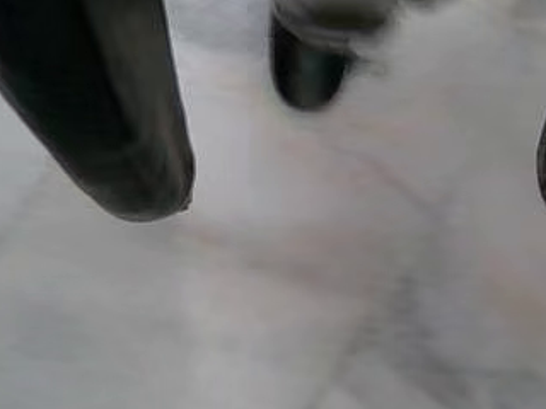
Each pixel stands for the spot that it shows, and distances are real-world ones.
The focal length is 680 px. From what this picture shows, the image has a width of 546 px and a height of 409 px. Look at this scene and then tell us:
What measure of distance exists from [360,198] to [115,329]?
248 millimetres

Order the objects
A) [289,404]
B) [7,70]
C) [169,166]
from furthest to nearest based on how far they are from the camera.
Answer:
[289,404] > [169,166] > [7,70]

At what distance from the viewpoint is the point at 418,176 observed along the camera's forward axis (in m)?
0.608

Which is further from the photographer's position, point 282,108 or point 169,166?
point 282,108

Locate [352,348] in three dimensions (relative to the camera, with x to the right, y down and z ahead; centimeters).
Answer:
(7.3, 13.2, 60.7)

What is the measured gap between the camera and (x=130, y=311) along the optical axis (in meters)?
0.614

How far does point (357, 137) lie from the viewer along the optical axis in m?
0.608

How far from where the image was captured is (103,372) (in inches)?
24.12

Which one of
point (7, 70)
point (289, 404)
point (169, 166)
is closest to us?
point (7, 70)

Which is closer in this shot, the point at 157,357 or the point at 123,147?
the point at 123,147

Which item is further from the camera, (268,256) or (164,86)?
(268,256)

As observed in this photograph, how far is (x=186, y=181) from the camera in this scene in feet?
0.354

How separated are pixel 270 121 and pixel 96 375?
274 millimetres

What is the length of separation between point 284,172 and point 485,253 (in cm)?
19.9

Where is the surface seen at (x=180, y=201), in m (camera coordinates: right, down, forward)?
(-0.014, 0.000, 0.107)

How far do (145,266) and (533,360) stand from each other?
366mm

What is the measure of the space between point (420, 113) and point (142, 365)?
0.337 meters

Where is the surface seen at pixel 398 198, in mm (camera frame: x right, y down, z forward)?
(115, -5, 609)

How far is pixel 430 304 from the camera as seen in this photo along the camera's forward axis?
1.988 ft

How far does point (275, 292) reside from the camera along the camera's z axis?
2.003ft

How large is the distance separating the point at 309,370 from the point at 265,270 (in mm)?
100

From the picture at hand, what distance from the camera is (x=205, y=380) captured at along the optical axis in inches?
24.00

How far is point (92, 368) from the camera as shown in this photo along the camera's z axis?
0.613 m
